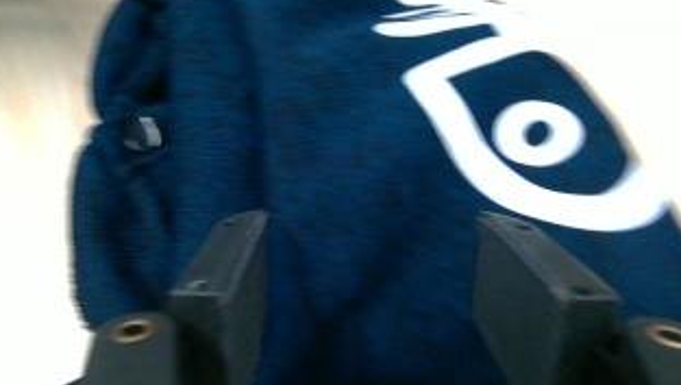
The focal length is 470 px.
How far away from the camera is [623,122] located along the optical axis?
213mm

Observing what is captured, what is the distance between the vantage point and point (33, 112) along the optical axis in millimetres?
214

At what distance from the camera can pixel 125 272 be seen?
5.71 inches

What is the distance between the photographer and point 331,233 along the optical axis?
129mm

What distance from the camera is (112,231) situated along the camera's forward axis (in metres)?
0.156

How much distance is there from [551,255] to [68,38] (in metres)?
0.263

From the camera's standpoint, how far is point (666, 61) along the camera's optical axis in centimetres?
23.8

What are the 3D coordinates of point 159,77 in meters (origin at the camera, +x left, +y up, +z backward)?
(0.075, 0.048, -0.194)

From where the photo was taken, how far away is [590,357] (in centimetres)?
6.5

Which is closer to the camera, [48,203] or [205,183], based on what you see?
[205,183]

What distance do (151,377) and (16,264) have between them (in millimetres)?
148

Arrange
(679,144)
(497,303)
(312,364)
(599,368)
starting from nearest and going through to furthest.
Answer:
(599,368) → (497,303) → (312,364) → (679,144)

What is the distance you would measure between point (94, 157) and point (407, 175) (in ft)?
0.379

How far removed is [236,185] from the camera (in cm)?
14.6

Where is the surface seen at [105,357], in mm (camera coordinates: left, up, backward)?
(30, -21, -58)

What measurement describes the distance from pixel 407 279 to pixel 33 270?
0.442 feet

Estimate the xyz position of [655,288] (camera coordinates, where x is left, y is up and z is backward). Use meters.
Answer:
(-0.088, -0.027, -0.134)

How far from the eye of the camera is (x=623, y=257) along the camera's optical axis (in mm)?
143

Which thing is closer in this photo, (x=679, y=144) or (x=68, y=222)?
(x=68, y=222)

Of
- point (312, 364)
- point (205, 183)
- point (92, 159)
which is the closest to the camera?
point (312, 364)

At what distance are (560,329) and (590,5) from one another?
25.7 cm

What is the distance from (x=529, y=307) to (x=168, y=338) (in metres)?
0.053

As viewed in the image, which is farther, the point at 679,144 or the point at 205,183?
the point at 679,144
